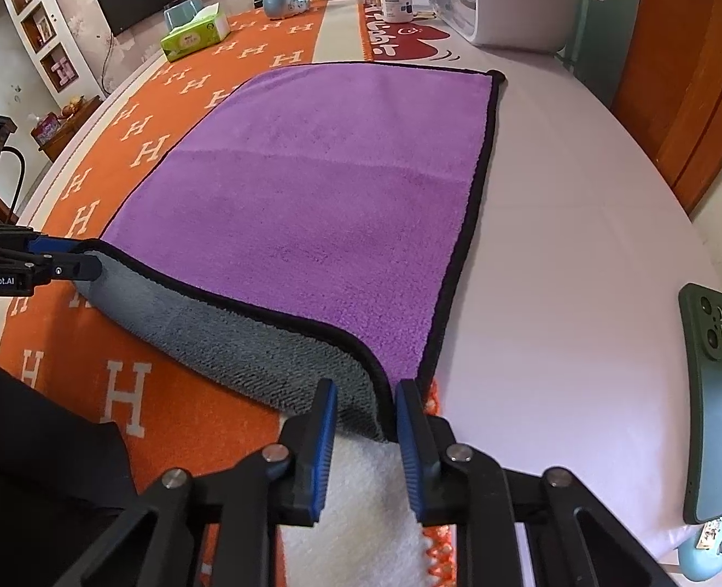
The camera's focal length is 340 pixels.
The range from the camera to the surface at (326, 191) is 209 mm.
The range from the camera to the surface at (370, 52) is 339 mm.
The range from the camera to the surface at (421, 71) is 286 mm.
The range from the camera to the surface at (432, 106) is 250 mm.
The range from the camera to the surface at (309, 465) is 70 mm.
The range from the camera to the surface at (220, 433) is 145 mm.
